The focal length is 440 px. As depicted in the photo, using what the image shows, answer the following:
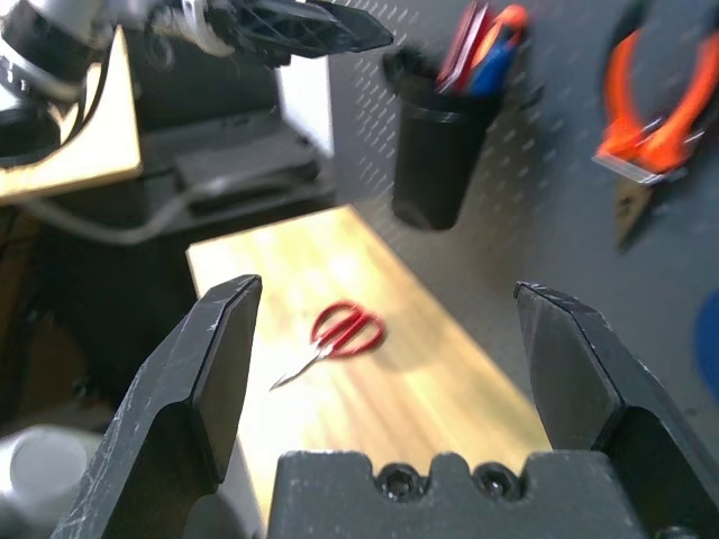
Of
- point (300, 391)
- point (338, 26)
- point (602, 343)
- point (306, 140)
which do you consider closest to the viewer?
point (602, 343)

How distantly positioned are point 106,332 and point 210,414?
3.546 ft

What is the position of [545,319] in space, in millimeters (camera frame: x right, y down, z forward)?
(47, 12, 108)

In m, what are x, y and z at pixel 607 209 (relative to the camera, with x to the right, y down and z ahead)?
(0.184, -0.044, 0.320)

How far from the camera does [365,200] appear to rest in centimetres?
74.2

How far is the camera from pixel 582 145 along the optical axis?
0.324 metres

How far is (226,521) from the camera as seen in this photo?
51.5 centimetres

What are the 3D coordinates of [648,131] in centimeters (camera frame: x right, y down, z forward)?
(18.5, -8.6, 27.6)

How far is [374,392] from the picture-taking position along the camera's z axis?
49.1cm

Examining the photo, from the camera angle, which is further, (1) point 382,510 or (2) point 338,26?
(2) point 338,26

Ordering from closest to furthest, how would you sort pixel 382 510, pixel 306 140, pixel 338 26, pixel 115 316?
pixel 382 510, pixel 338 26, pixel 115 316, pixel 306 140

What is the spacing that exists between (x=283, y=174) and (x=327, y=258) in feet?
1.584

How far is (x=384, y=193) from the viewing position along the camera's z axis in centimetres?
66.6

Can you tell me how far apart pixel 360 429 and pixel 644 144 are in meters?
0.348

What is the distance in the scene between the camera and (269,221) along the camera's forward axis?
1065 mm

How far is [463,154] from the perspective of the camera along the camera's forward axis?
0.336m

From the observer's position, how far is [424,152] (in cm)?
33.6

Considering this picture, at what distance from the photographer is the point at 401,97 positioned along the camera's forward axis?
1.079 ft

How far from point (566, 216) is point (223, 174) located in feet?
2.953

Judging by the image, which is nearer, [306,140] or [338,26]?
[338,26]

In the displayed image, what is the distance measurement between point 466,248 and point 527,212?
0.113 metres

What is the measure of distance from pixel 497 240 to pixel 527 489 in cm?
41.3
